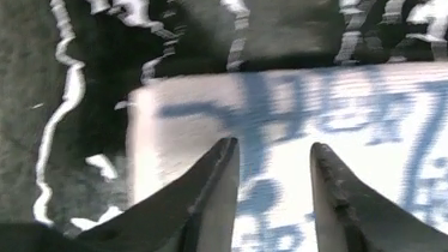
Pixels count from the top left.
Does the TCP fall short of the towel near 406,124 after 1.4 centimeters along its heading? Write 1 for yes and 0 for no.
Answer:
1
